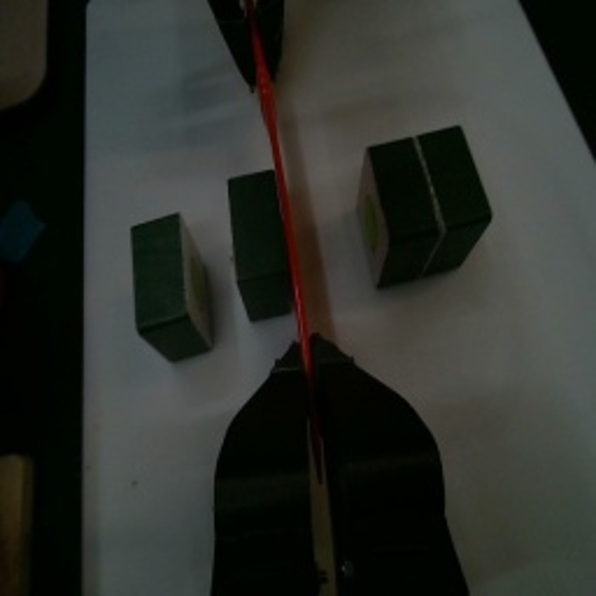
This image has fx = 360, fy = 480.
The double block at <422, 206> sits 14 centimeters from the camera.
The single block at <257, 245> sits 14 centimeters from the camera.
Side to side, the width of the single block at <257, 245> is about 2 centimeters.
